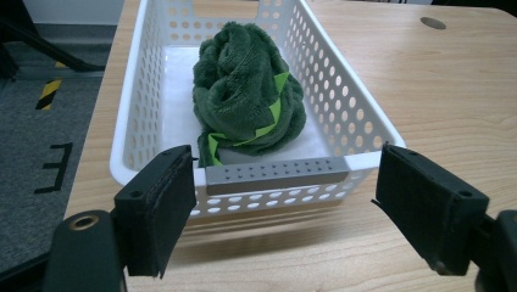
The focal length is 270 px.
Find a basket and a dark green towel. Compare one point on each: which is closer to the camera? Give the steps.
Basket: at (307, 174), depth ≈ 14.4 cm
Dark green towel: at (248, 91), depth ≈ 17.0 cm
Comparison: 14.4 < 17.0
Answer: basket
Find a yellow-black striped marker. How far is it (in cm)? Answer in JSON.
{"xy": [50, 88], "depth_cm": 109.8}
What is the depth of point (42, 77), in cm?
112.0
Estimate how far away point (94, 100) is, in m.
1.079
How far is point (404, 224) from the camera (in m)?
0.085
